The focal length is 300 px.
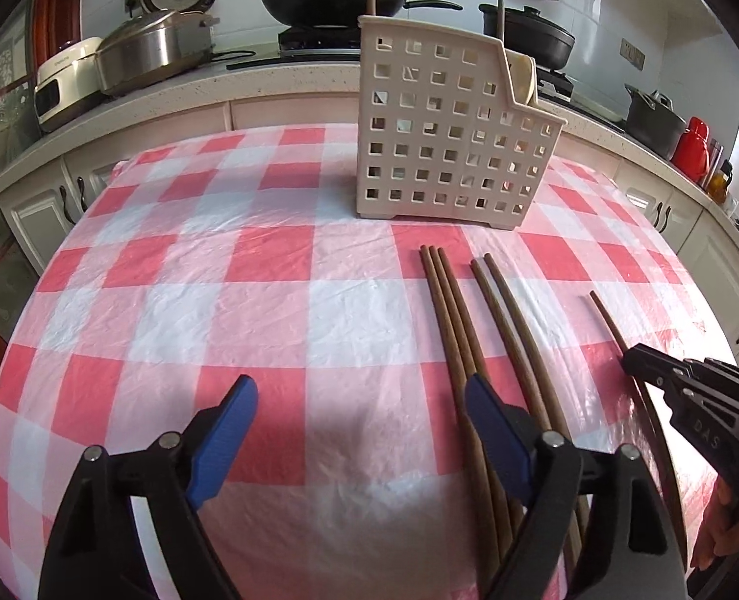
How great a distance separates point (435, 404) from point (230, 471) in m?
0.100

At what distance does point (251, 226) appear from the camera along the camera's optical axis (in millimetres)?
212

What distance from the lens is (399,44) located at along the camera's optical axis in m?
0.125

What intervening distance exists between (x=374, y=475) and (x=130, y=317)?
17.3 centimetres

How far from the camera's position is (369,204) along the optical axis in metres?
0.215

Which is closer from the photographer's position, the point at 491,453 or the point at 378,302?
the point at 491,453

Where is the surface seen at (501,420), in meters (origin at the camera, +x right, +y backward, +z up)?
(0.041, -0.082, -0.037)

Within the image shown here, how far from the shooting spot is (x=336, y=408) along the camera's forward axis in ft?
0.431

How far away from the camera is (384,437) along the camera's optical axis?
0.124 meters

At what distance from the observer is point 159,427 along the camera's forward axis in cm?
11.2

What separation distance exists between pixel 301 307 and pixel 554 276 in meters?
0.186

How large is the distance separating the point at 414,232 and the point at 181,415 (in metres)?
0.192

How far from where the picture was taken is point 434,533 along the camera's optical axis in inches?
3.77

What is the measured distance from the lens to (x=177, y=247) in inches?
7.60

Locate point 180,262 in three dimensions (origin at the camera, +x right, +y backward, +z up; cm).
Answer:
(-13.4, -18.4, 2.7)

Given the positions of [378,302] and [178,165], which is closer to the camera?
[378,302]

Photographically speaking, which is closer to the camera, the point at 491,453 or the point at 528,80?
the point at 491,453

